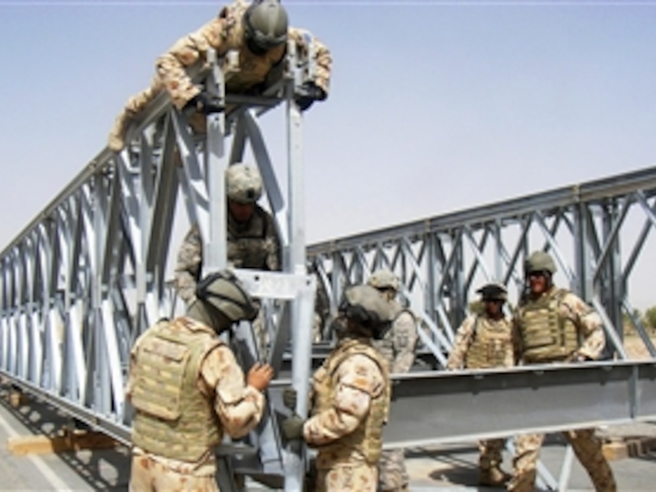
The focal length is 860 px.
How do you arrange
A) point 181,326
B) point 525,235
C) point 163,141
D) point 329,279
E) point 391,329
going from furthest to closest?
point 329,279, point 525,235, point 391,329, point 163,141, point 181,326

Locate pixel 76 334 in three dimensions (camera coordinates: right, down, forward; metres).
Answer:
(-2.55, 0.90, 8.70)

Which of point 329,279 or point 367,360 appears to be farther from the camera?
point 329,279

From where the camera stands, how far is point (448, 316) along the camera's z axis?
1324 centimetres

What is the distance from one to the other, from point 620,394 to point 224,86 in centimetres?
335

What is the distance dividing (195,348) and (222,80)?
168 centimetres

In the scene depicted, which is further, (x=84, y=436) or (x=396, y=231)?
(x=396, y=231)

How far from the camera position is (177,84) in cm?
494

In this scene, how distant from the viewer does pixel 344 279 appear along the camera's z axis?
15.9 meters

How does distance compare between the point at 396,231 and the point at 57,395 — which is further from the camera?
the point at 396,231

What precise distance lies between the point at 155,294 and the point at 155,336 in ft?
6.97

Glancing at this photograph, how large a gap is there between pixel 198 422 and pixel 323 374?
2.64 ft

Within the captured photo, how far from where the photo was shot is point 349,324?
442 centimetres

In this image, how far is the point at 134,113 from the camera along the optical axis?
622cm

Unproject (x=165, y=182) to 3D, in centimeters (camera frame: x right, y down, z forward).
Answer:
(-107, -42, 566)

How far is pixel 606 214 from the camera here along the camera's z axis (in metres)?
9.98

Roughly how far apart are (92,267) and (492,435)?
4173 millimetres

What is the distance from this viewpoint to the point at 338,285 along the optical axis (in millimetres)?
16156

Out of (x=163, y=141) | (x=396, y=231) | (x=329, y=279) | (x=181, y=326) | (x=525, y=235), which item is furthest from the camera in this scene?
(x=329, y=279)

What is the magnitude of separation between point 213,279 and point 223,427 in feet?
2.32

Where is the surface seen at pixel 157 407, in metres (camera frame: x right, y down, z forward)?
(-0.79, 0.74, 3.97)

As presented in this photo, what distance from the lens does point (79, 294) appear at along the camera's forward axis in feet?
30.1

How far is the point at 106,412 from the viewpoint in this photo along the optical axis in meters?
7.11
